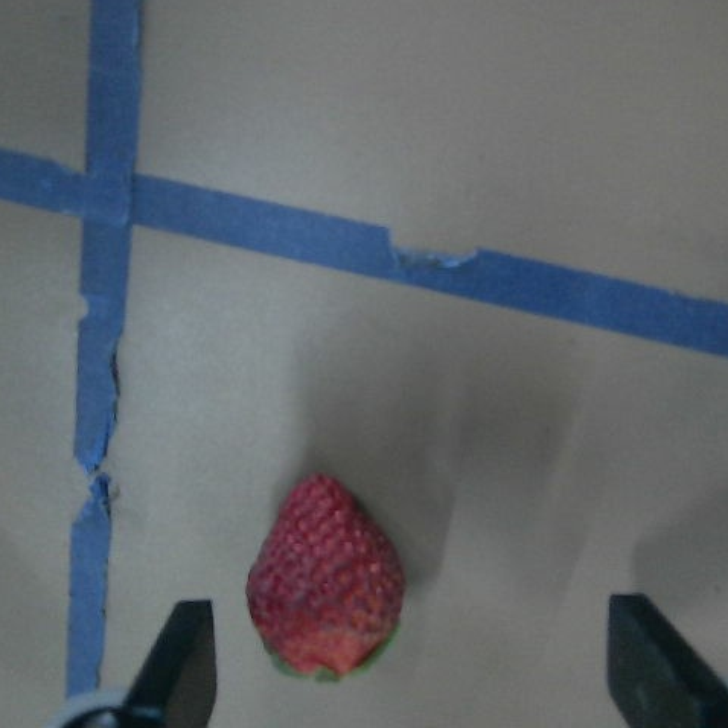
<question>Is the red strawberry at pixel (326, 584) leftwards compared to the claw? Answer in JSON.</question>
<answer>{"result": true}</answer>
<question>What's the end-effector-frame vertical offset between the gripper's line and the red strawberry at pixel (326, 584) in m? Answer in JSON. Count up as positive.</question>
<answer>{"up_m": 0.020}</answer>
